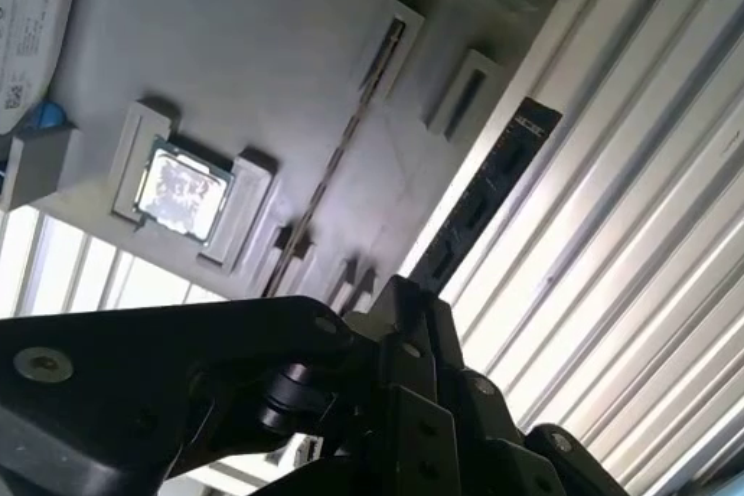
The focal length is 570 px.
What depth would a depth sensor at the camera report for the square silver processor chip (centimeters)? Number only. 25.2
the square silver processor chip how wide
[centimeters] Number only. 3.6
